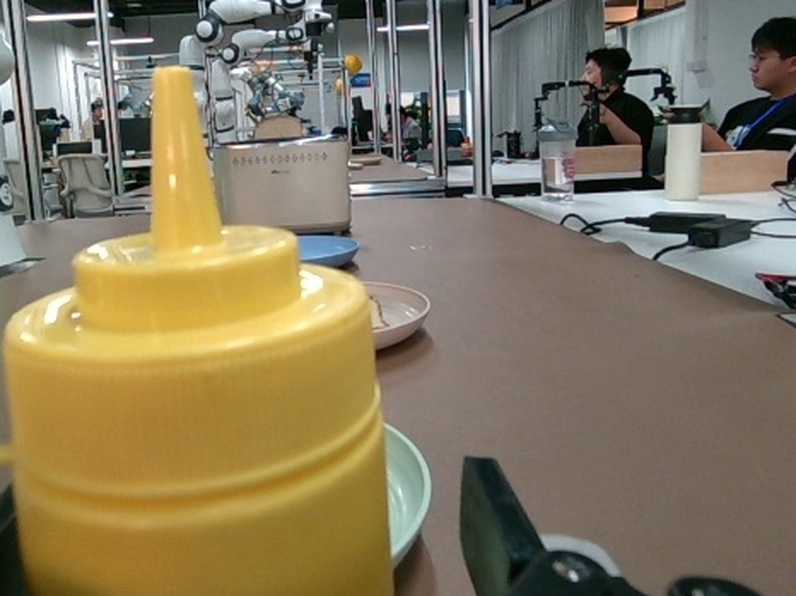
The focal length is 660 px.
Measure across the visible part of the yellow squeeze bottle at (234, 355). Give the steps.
Physical span ≈ 5.3 cm
Opposite edges: (8, 371), (371, 346)
Apparent span = √((371 − 8)² + (371 − 346)²) = 364 px
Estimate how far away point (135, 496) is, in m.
0.09
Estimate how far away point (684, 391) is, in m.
0.46
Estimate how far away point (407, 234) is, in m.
1.19
